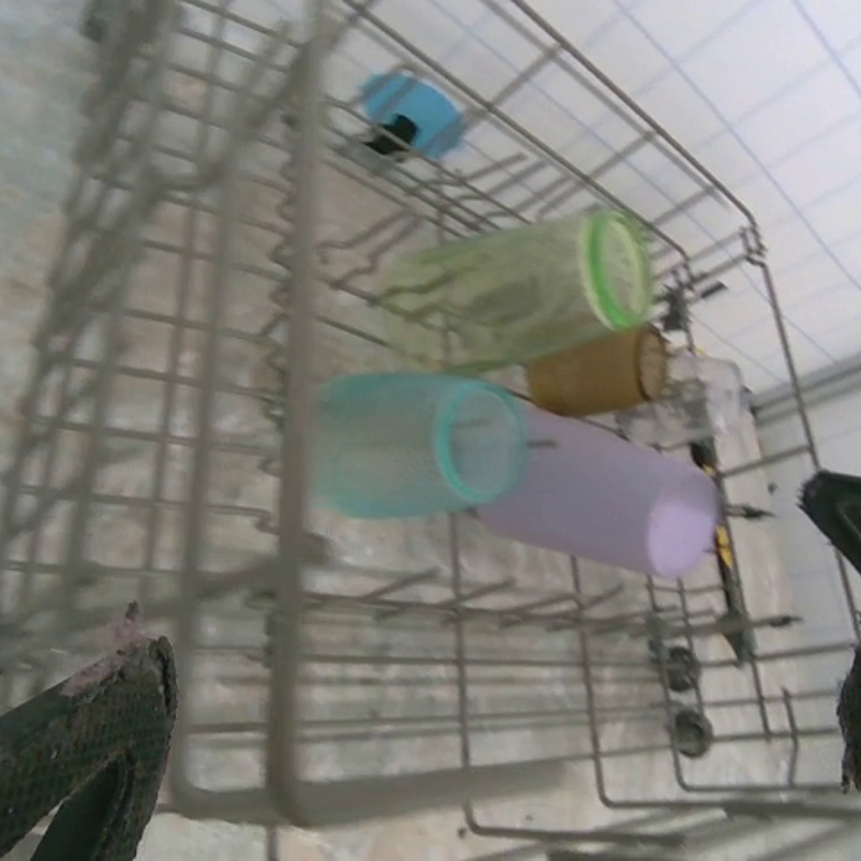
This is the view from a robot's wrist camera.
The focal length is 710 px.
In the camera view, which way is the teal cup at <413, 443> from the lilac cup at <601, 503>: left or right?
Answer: left
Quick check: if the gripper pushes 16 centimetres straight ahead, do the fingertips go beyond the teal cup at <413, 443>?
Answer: no
